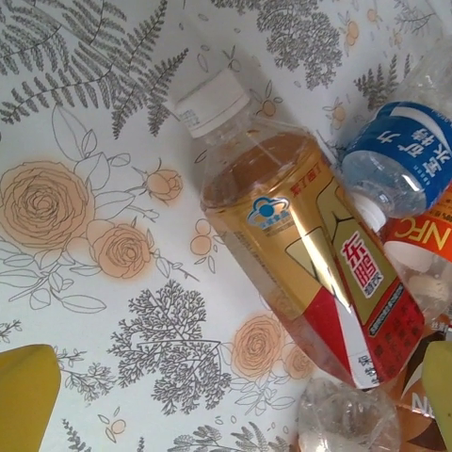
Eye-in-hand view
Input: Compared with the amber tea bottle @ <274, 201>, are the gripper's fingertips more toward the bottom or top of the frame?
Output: Bottom.
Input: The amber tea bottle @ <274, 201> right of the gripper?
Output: Yes.
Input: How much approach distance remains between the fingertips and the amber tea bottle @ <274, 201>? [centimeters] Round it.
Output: 7 cm.
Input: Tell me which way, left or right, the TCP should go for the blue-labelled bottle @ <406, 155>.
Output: Right.
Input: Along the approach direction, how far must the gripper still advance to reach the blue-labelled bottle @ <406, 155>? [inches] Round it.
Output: 5 in.
